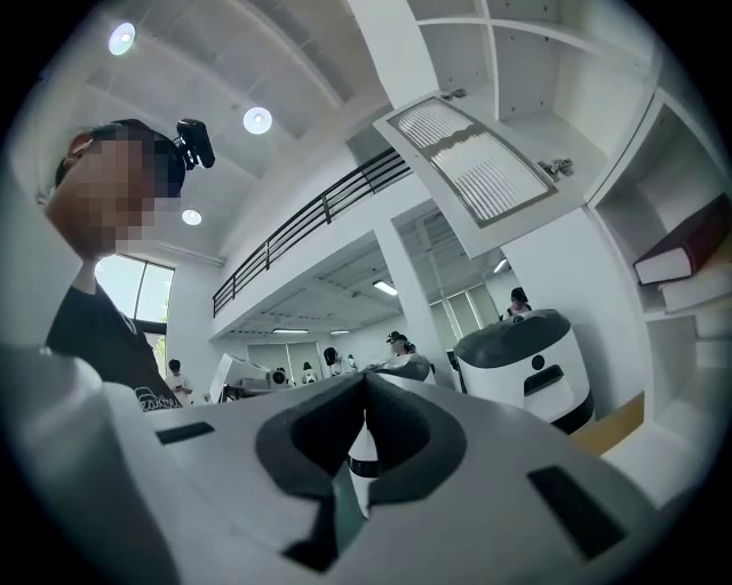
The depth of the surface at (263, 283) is 279.6 cm.
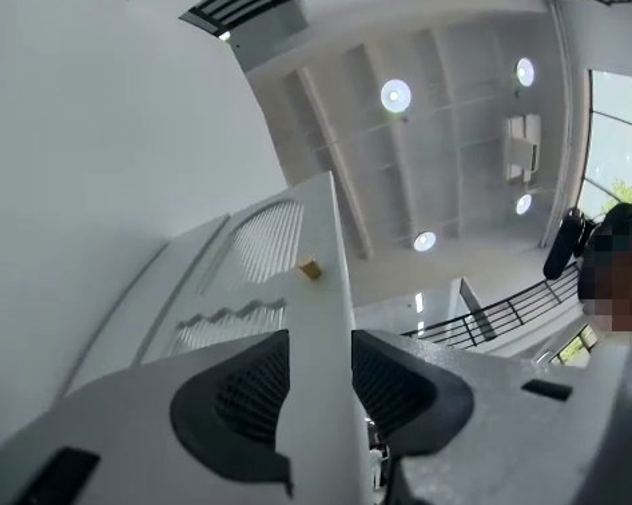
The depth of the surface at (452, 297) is 544.6 cm.
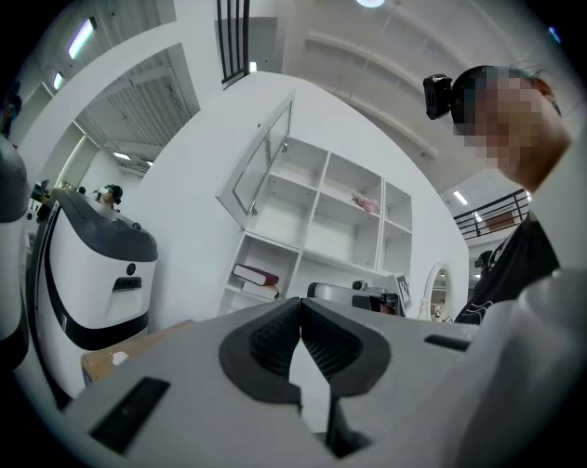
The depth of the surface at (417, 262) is 99.4 cm.
